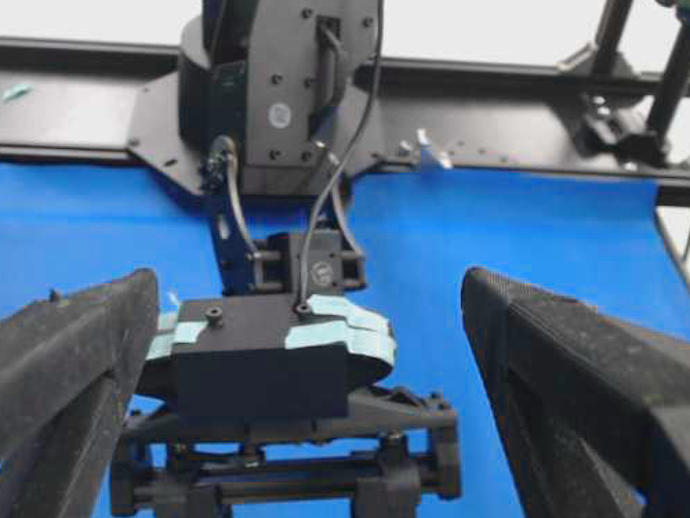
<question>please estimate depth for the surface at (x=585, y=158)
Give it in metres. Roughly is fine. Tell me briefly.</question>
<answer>The surface at (x=585, y=158) appears at a camera distance of 0.72 metres.</answer>
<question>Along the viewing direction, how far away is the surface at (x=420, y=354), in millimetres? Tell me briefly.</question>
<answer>The surface at (x=420, y=354) appears at a camera distance of 547 millimetres.</answer>
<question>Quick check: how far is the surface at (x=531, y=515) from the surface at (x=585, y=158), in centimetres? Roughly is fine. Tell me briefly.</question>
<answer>As the crow flies, the surface at (x=531, y=515) to the surface at (x=585, y=158) is 63 centimetres.</answer>
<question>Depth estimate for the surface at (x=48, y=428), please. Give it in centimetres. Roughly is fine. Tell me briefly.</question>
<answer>The surface at (x=48, y=428) appears at a camera distance of 14 centimetres.</answer>
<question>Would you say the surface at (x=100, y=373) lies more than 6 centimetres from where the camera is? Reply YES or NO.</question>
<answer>YES</answer>
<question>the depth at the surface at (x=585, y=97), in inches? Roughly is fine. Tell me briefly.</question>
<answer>Seen from the camera, the surface at (x=585, y=97) lies at a depth of 31 inches.</answer>
